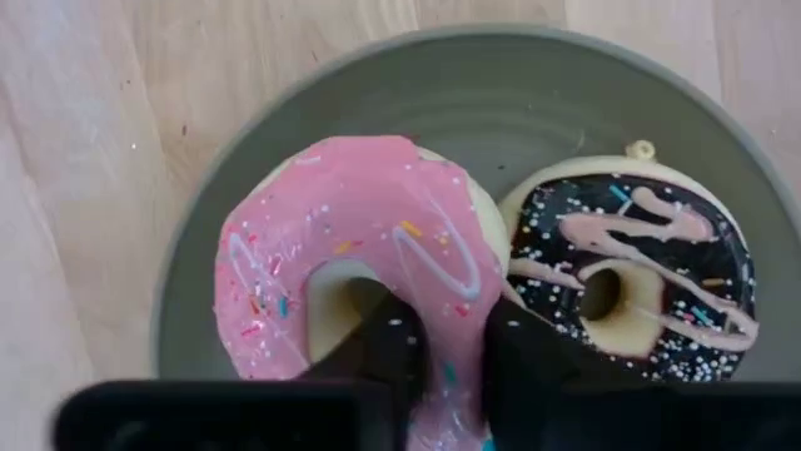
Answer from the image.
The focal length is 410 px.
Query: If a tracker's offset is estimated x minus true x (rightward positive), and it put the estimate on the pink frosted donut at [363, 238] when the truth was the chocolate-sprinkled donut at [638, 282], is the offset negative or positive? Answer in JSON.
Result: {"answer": "negative"}
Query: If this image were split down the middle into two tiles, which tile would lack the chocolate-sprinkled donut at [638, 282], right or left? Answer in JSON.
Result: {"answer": "left"}
